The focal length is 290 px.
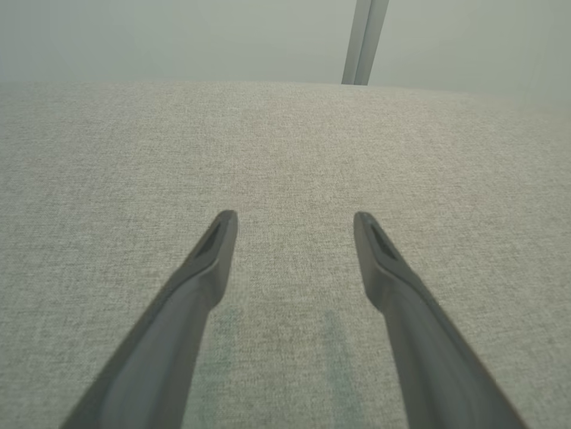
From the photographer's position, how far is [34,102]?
27.4cm

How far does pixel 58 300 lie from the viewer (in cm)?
13.4

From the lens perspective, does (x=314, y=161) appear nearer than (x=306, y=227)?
No

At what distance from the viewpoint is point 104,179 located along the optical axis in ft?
0.629

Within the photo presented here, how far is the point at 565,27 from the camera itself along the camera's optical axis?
2.075 feet

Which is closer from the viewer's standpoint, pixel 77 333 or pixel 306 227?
pixel 77 333

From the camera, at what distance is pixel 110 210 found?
0.173m

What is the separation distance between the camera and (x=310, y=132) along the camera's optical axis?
250mm

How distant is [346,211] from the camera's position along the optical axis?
0.606 ft

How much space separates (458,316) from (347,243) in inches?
2.57

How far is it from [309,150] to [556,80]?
0.919 meters

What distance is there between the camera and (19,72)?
1.896 ft

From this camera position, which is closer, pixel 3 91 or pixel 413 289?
pixel 413 289

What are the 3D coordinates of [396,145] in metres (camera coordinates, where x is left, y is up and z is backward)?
(-0.096, 0.060, -0.244)

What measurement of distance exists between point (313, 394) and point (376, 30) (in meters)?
0.720

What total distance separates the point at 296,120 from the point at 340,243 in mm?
145

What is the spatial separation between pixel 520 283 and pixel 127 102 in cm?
34.3

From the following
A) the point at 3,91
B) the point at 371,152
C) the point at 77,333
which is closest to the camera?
the point at 77,333

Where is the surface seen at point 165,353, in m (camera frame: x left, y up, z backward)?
(0.026, -0.029, -0.062)

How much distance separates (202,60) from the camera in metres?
0.607

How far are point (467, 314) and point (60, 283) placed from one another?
0.662 feet

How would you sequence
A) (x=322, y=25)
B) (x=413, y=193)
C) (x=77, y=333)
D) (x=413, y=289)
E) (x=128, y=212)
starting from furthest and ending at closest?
(x=322, y=25) > (x=413, y=193) > (x=128, y=212) > (x=77, y=333) > (x=413, y=289)

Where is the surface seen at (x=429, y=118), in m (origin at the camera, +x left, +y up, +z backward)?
(-0.150, 0.100, -0.291)
